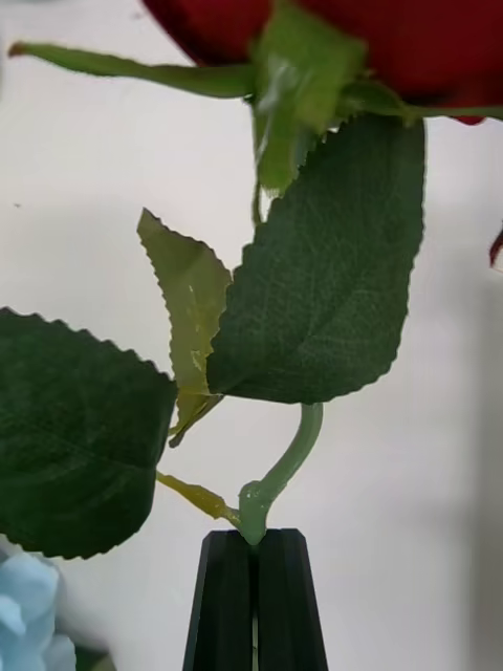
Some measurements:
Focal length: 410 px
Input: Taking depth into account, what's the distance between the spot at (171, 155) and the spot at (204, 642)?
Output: Around 20.9 cm
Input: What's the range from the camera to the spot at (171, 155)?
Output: Around 21.5 cm
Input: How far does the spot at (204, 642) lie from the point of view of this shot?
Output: Around 7.3 cm
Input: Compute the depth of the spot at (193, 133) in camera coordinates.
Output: Around 21.4 cm
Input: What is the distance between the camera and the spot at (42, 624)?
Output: Around 23.7 cm
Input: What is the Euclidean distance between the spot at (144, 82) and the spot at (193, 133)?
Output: Around 3.6 cm
